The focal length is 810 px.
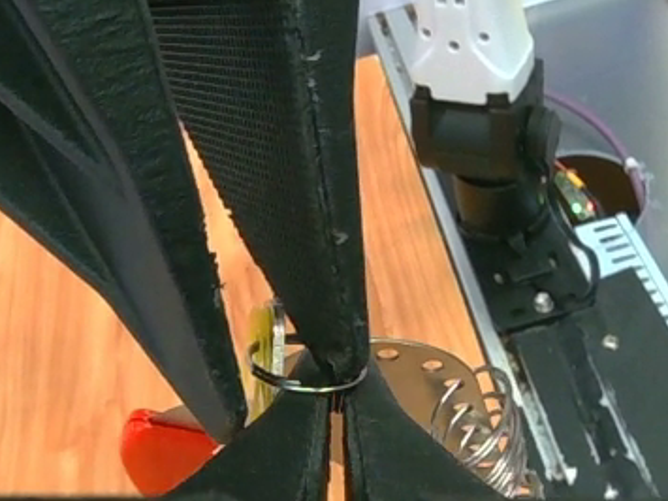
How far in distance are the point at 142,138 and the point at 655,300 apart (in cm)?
50.7

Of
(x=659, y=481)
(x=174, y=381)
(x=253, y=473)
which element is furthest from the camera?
(x=659, y=481)

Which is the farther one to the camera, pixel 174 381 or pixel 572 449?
pixel 572 449

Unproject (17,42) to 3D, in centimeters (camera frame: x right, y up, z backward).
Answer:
(-4.1, 2.7, -10.4)

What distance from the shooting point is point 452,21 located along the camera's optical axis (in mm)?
448

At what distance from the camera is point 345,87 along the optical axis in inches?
4.27

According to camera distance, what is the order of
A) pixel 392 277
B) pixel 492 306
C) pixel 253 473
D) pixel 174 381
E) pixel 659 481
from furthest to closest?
1. pixel 392 277
2. pixel 492 306
3. pixel 659 481
4. pixel 174 381
5. pixel 253 473

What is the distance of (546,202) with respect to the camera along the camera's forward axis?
582mm

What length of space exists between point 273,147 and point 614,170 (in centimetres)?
55.0

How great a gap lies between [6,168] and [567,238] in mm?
506

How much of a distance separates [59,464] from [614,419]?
0.37m

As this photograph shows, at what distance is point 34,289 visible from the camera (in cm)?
68.1

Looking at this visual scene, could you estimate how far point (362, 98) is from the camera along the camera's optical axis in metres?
0.75

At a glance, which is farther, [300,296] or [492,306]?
[492,306]

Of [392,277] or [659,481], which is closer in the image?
[659,481]

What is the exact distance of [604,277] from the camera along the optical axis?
0.56 m

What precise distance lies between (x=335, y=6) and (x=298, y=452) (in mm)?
56

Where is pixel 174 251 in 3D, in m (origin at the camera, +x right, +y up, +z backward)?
(-0.019, 0.000, -0.095)

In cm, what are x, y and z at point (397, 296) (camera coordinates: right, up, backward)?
(4.6, -3.3, -58.9)

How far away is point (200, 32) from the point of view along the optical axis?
0.401 ft

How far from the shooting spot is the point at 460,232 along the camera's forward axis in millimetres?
609

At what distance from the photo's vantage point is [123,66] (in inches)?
3.43

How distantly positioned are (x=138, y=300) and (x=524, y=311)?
469 mm
